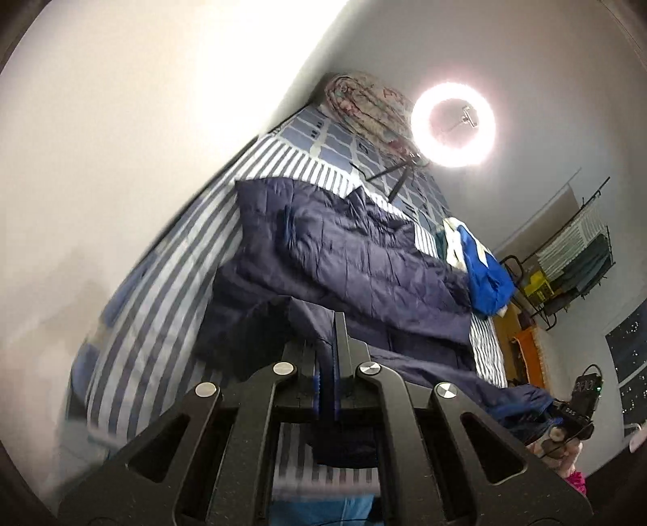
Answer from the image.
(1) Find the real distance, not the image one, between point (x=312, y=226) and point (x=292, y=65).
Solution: 0.406 meters
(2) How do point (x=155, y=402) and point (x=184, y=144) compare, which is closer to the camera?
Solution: Point (x=155, y=402)
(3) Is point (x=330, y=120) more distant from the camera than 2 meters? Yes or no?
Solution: No
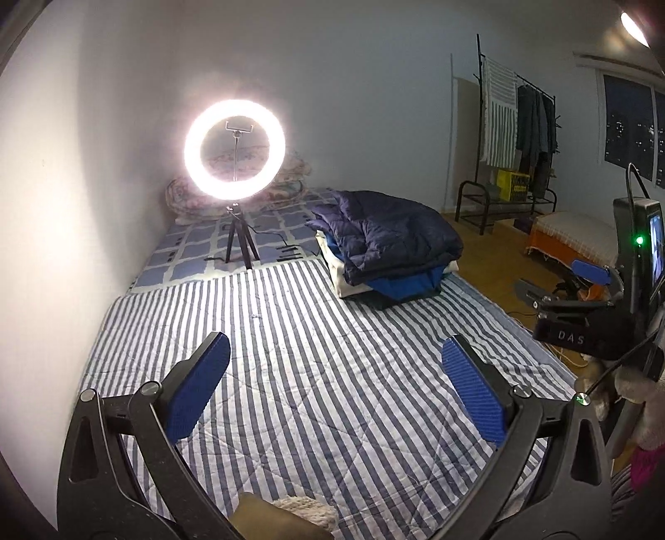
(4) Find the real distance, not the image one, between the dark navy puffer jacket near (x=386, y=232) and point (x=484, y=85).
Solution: 1.894 meters
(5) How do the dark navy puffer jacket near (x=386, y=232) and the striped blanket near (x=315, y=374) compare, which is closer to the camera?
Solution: The striped blanket
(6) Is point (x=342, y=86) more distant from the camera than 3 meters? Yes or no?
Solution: No
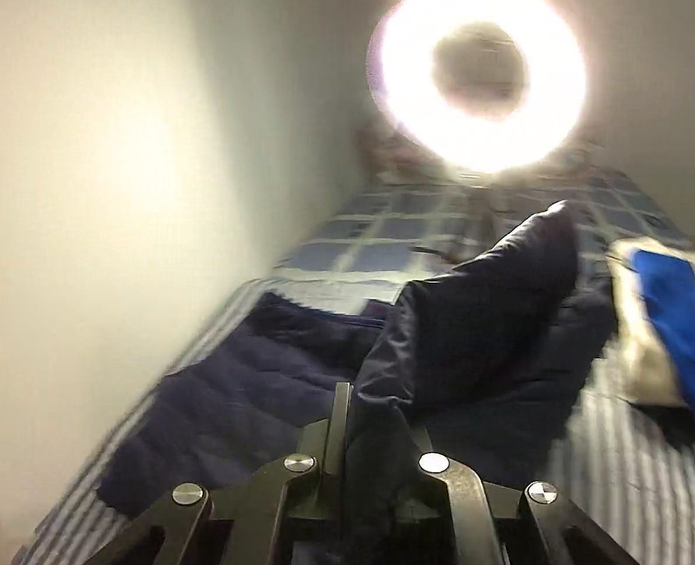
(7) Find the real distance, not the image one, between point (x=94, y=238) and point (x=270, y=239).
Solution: 0.391 meters
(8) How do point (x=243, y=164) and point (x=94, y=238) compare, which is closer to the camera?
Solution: Point (x=94, y=238)
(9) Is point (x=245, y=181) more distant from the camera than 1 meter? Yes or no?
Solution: No
